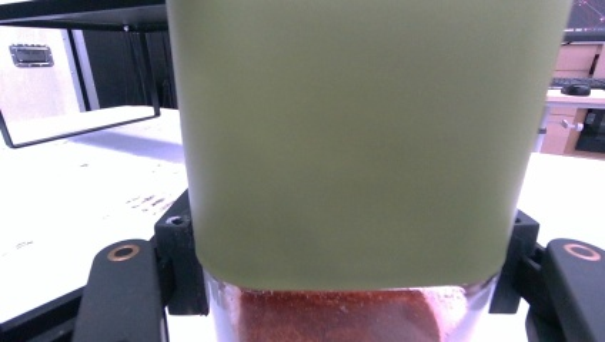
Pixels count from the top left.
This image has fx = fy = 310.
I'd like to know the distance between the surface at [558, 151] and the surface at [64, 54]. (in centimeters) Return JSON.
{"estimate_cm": 280.6}
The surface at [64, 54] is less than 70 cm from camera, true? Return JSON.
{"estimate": false}
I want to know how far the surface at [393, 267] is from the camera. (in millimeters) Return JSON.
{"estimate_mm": 45}
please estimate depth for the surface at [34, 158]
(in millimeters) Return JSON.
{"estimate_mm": 330}
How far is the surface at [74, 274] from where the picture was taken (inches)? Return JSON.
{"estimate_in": 6.3}
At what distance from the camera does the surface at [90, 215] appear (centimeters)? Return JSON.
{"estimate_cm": 21.7}
